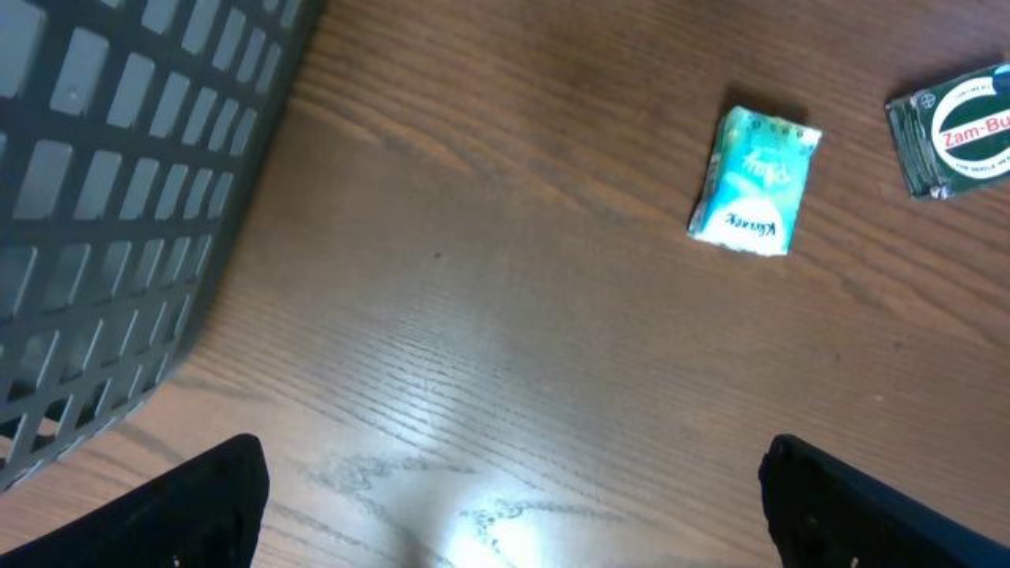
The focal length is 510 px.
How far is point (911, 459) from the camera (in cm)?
32.6
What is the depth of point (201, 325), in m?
0.330
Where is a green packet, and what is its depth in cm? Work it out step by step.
Location: (755, 179)
Opposite edges: (735, 249), (774, 116)
Size in the image = √((774 − 735)² + (249 − 116)²) = 139 px
Real size ≈ 7.6 cm
Depth = focal length × real size / size in the image = 510 × 7.6 / 139 = 27.9 cm
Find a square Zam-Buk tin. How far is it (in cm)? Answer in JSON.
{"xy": [955, 130], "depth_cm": 28.5}
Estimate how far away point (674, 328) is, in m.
0.324
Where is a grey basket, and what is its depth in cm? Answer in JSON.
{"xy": [128, 188], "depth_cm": 19.7}
